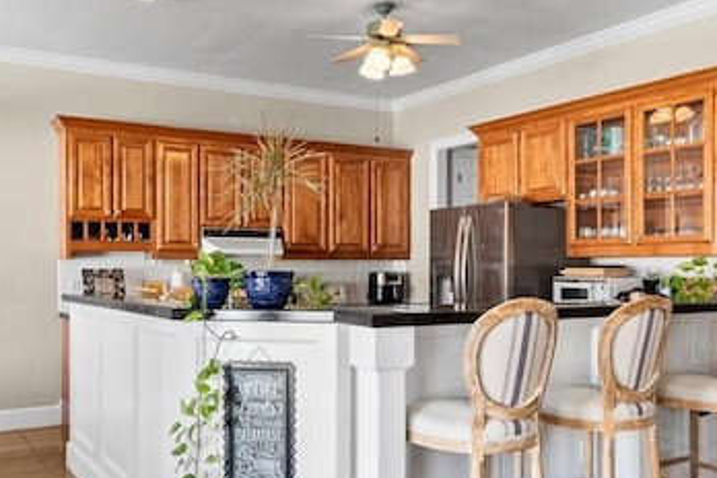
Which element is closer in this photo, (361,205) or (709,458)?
(709,458)

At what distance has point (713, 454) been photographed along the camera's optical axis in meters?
3.82

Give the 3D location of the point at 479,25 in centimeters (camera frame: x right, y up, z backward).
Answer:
(83, 146, -525)

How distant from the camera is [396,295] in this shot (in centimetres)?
741

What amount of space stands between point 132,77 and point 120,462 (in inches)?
146

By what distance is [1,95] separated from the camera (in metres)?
5.99

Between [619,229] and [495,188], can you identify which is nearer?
[619,229]

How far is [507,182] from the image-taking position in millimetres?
5917

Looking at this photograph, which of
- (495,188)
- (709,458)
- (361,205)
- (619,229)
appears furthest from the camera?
(361,205)

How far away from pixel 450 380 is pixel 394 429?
0.49 meters

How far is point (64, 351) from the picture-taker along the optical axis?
17.1ft

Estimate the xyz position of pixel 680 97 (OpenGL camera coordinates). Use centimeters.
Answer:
(195, 85, -458)

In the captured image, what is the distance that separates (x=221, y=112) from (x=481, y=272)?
2770mm

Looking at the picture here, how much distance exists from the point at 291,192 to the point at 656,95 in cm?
314

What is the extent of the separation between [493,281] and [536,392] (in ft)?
9.80

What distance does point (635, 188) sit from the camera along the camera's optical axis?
489cm

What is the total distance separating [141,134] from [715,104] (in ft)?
13.7

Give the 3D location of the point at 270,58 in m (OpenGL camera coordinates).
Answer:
(-0.69, 1.43, -6.15)

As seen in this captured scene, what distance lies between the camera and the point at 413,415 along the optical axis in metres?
2.76

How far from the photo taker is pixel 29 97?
240 inches

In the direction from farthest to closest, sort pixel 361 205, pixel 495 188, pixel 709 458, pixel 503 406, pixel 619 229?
pixel 361 205 → pixel 495 188 → pixel 619 229 → pixel 709 458 → pixel 503 406

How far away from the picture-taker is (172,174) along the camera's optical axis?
20.6 feet

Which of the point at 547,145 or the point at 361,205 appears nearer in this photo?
the point at 547,145
